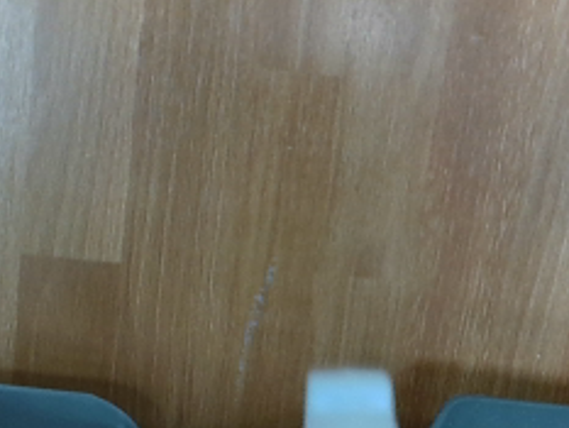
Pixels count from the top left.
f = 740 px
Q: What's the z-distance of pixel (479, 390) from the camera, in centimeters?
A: Pixel (479, 390) sits about 21.8 centimeters away.
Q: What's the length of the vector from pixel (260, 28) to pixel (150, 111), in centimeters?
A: Best guess: 3.7 centimeters.
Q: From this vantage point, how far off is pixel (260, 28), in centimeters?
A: About 19.9 centimeters from the camera.
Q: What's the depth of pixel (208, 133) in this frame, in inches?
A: It's 8.0 inches away.
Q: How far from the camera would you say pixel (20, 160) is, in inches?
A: Close to 8.0 inches.
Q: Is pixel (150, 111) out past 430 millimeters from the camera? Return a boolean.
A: False
